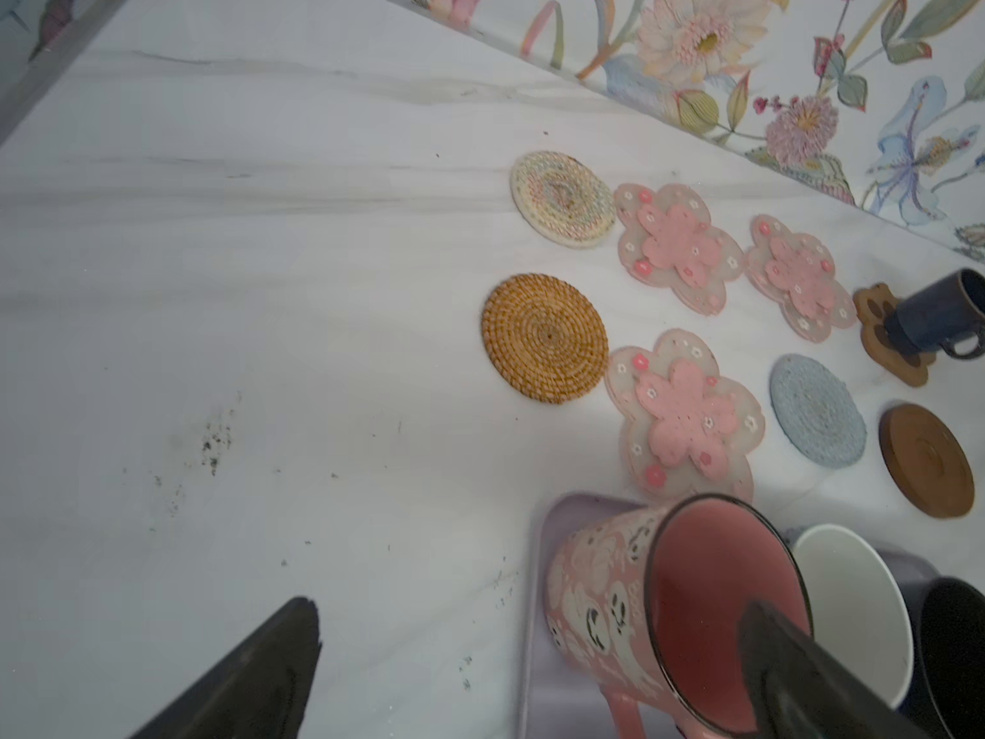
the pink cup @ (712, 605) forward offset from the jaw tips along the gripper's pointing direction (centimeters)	9.9
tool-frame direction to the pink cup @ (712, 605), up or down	down
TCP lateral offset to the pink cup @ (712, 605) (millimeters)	right 103
